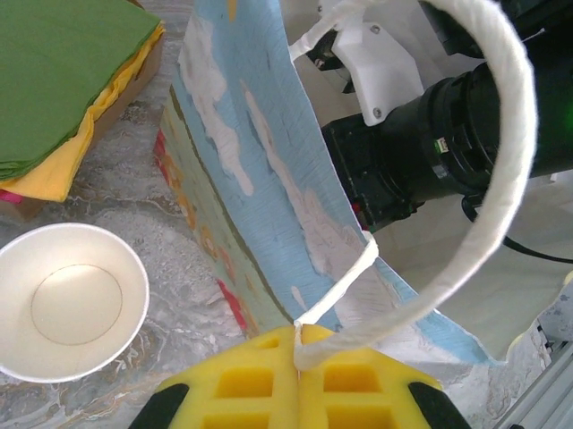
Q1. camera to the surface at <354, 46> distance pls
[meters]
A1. The surface at <354, 46> sits about 0.195 m away.

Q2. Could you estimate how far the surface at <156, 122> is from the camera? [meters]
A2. Close to 0.361 m.

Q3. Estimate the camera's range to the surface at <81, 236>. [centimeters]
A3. Roughly 22.6 cm from the viewpoint.

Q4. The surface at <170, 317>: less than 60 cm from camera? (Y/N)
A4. Y

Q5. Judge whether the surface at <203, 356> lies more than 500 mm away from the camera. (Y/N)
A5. N

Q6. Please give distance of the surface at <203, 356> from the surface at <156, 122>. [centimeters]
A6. Around 23.6 cm.

